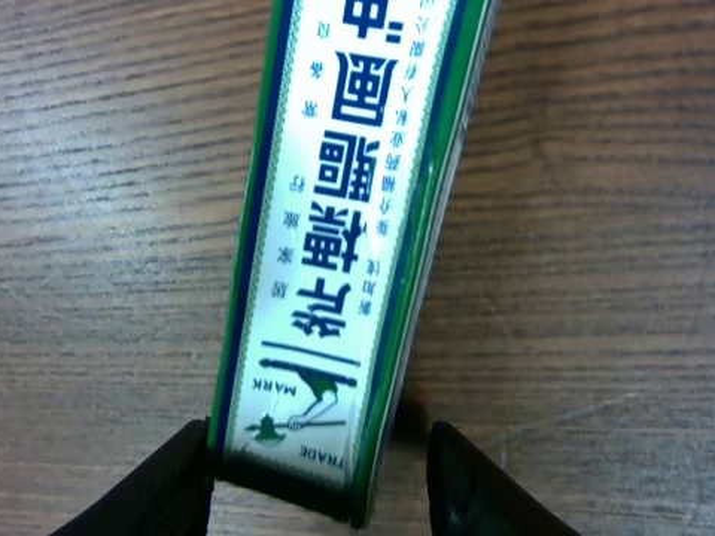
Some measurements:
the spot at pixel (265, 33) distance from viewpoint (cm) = 10
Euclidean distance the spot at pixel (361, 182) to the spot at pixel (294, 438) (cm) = 4
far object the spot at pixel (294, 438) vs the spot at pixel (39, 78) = spot at pixel (39, 78)
